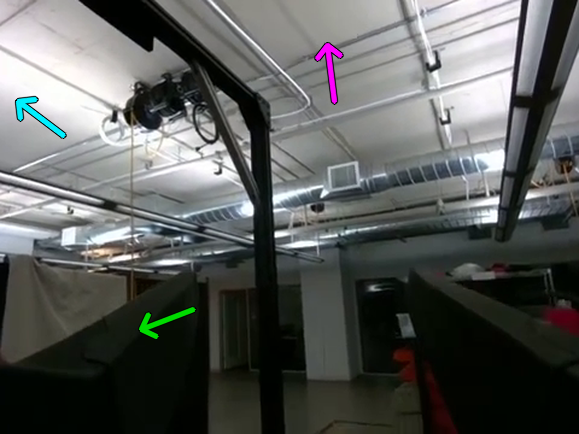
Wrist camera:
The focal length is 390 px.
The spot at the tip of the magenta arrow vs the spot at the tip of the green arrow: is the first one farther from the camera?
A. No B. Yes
B.
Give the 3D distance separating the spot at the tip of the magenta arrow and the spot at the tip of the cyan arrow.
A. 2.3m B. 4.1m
A.
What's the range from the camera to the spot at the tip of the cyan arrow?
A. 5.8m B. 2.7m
B.
